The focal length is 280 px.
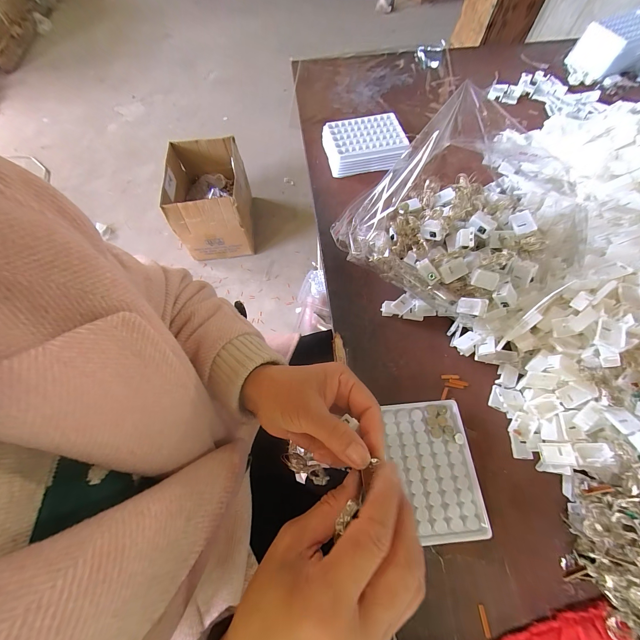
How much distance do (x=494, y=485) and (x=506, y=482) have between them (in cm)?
1.5

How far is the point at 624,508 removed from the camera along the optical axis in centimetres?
24.3

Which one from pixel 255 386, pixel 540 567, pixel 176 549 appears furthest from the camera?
pixel 540 567

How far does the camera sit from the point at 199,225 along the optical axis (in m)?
1.085

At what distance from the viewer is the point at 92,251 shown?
0.635ft

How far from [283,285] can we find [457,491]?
103.6cm

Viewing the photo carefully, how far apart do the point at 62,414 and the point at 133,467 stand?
0.066 meters

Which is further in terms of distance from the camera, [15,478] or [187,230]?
[187,230]

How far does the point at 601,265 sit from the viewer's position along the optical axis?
29.4 centimetres

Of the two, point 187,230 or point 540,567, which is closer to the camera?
point 540,567

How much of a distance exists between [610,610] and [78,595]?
415 mm

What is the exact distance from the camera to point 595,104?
530mm

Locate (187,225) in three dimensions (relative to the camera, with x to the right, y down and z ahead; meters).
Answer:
(-0.515, -0.372, 1.085)

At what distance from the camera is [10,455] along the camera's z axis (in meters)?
0.153

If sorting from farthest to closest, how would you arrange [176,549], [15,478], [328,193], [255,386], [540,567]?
[328,193], [540,567], [255,386], [176,549], [15,478]

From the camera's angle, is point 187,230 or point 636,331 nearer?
point 636,331

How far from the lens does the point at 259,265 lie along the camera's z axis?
126.3 centimetres

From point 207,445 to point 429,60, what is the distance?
84.4cm

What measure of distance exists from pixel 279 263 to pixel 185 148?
0.616 meters

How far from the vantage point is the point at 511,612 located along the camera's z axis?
0.844ft

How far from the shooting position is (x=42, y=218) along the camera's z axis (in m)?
0.176

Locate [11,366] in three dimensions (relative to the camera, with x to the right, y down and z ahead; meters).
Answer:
(-0.156, 0.023, 0.142)

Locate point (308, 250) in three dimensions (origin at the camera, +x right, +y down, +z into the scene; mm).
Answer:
(-54, -324, 1294)
